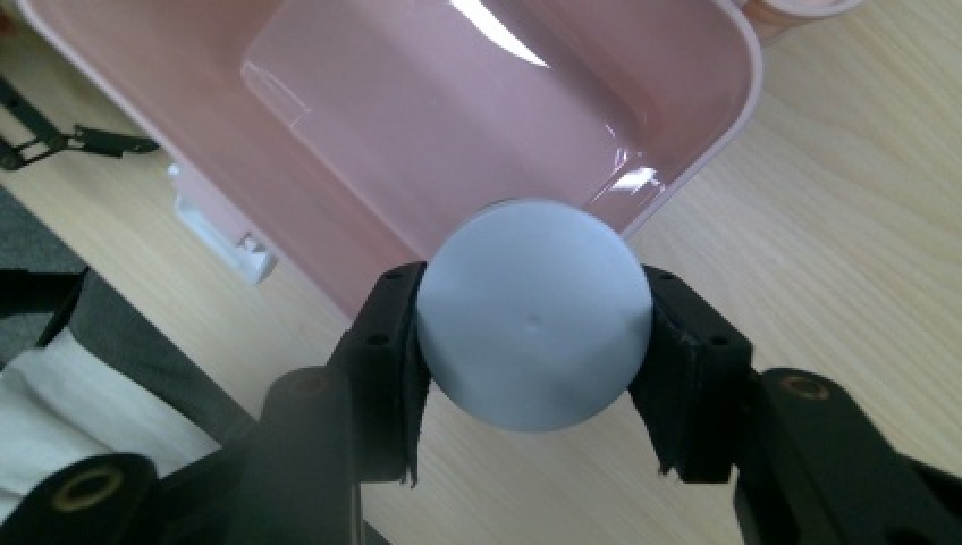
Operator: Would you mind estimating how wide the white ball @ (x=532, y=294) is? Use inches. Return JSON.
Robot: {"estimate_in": 1.6}
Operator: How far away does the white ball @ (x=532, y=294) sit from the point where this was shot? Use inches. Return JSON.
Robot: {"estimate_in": 3.4}
